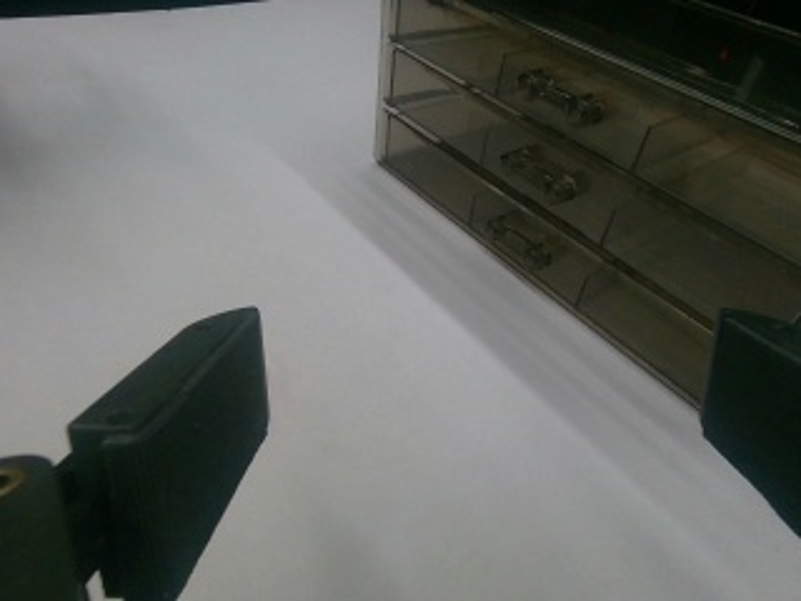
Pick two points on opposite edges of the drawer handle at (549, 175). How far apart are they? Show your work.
Physical size: about 3.4 cm
Opposite edges: (512, 150), (576, 194)
Size in pixels = sqrt((576 - 512)^2 + (194 - 150)^2) = 78 px
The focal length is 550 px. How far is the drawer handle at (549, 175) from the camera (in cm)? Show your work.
Distance from the camera = focal length * physical size / size in pixels = 550 * 3.4 / 78 = 24.0 cm
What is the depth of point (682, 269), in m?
0.194
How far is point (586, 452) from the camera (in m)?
0.191
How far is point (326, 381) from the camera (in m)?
0.202
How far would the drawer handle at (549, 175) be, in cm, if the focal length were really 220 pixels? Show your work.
Distance from the camera = focal length * physical size / size in pixels = 220 * 3.4 / 78 = 9.6 cm
